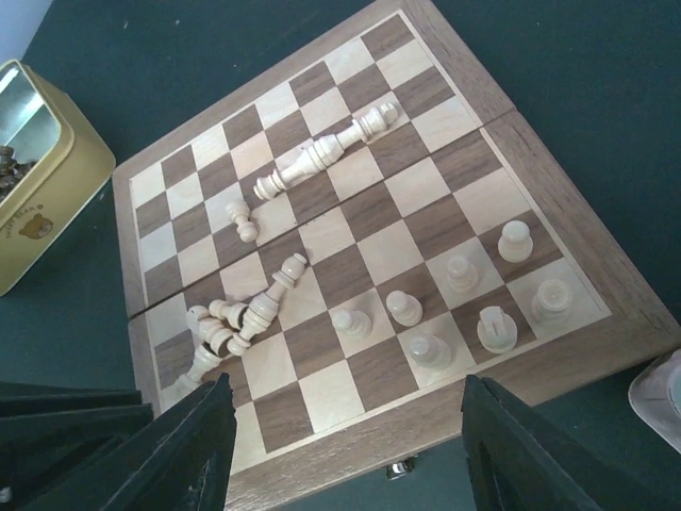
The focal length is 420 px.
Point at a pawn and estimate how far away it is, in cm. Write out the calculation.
Pixel: (516, 244)
Endpoints: (499, 241), (532, 241)
Size in pixels = 532 - 499 = 33 px
Real size: about 1.5 cm
Distance = focal length * real size / size in pixels = 420 * 1.5 / 33 = 19.1 cm
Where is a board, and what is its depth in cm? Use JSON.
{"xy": [419, 196], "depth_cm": 24.0}
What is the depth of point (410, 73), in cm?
27.2
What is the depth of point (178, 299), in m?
0.28
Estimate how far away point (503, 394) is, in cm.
8.0
